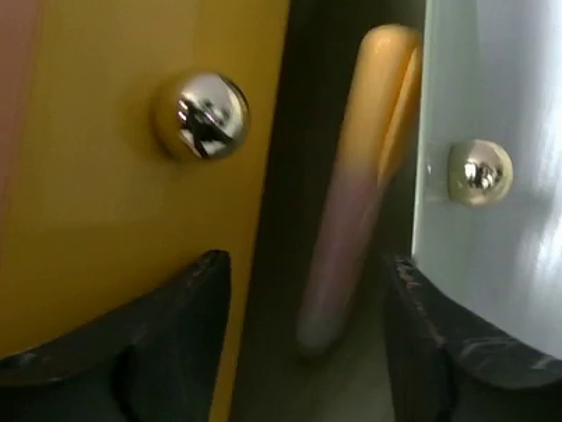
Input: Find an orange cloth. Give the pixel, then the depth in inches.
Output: I can't spot any orange cloth.
Input: depth check: the spot at pixel (x=112, y=327) beyond the spot at pixel (x=417, y=165)?
Output: no
Input: Where in the image can you see the orange-pink marker?
Output: (x=361, y=183)
Input: Depth to the spot at pixel (x=106, y=161), please. Use inches. Tell me briefly.
Output: Approximately 4.6 inches.
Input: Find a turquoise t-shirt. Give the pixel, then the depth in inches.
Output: This image doesn't seem to have a turquoise t-shirt in it.
